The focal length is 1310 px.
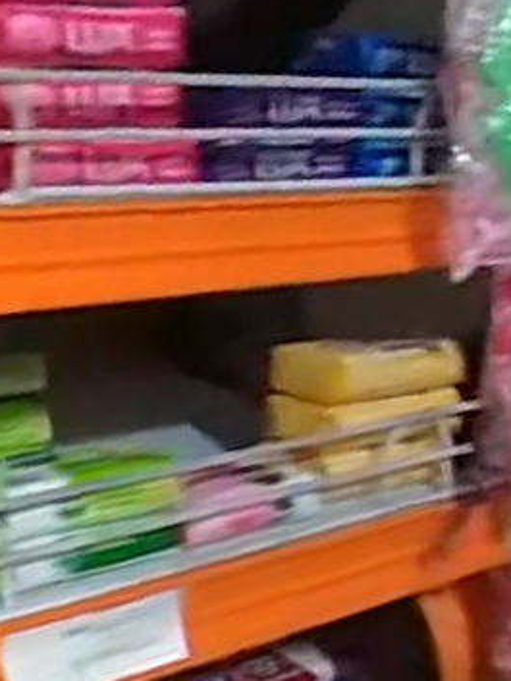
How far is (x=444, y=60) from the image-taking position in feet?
1.72

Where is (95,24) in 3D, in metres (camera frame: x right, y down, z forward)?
(-0.057, -0.113, 0.463)

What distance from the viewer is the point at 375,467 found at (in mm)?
601

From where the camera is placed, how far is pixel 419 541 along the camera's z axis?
1.986ft

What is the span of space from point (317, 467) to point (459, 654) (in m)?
0.19

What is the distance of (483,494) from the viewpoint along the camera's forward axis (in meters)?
0.61

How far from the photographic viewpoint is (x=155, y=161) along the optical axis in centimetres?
49.3

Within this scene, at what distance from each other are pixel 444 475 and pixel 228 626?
0.15 m

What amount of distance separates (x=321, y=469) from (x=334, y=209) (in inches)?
4.77

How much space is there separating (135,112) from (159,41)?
0.03 metres

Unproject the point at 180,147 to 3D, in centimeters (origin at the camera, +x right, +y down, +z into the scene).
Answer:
(-2.9, -7.4, 50.0)

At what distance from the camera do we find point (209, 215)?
54.7 cm

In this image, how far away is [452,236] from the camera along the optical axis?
53.8 centimetres

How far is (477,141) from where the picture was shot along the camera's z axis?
521mm

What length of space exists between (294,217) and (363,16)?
1.192 feet

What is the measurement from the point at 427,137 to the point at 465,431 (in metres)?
0.15

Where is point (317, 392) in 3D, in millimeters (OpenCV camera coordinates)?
(28, 24, 603)

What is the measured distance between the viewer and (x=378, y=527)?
1.908ft
